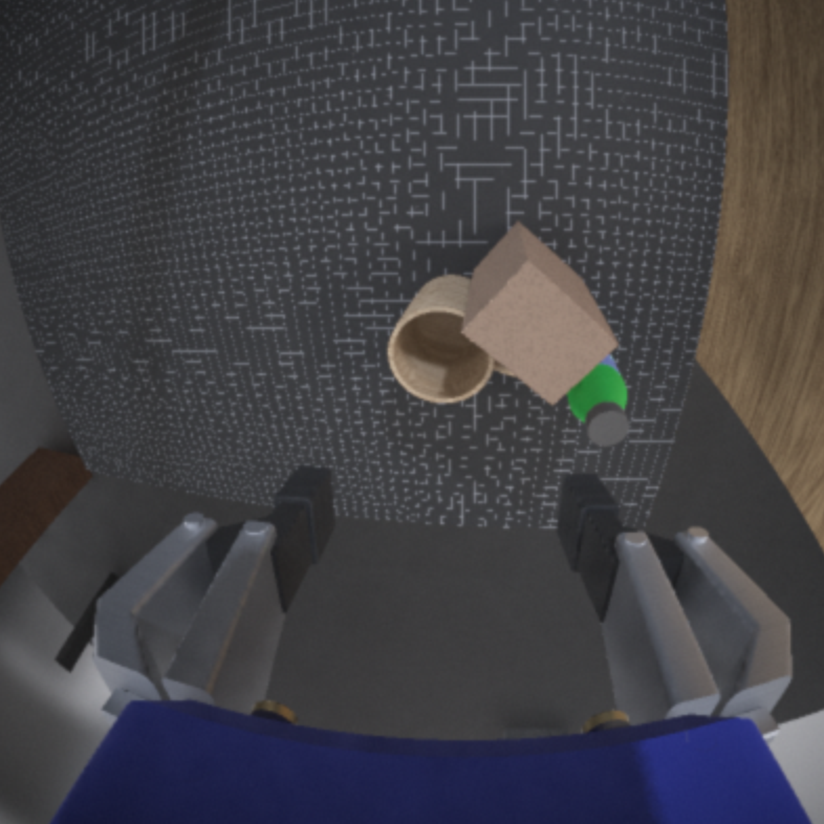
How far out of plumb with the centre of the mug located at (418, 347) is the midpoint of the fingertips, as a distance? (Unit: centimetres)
Approx. 6.7 cm

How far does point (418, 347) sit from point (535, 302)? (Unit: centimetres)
Approx. 16.7 cm

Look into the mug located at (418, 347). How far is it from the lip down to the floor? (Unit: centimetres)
Approx. 8.6 cm

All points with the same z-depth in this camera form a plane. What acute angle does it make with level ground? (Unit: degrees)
Approx. 35°

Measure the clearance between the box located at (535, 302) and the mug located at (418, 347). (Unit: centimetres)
Approx. 0.5 cm

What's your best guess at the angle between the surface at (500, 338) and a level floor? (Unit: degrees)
Approx. 0°

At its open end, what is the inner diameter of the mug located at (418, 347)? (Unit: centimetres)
Approx. 7.3 cm

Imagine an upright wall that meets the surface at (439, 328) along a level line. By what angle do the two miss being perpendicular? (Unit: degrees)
Approx. 1°

